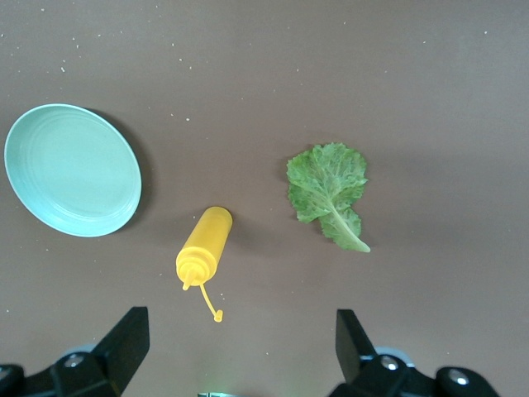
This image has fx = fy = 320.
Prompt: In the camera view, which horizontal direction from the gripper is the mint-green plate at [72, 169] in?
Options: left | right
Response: left

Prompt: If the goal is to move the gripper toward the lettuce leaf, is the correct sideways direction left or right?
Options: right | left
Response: right

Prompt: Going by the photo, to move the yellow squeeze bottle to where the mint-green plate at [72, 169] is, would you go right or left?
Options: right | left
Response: left

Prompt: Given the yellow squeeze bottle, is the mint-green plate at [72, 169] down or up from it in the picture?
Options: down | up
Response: up

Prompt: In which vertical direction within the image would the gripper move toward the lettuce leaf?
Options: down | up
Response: up

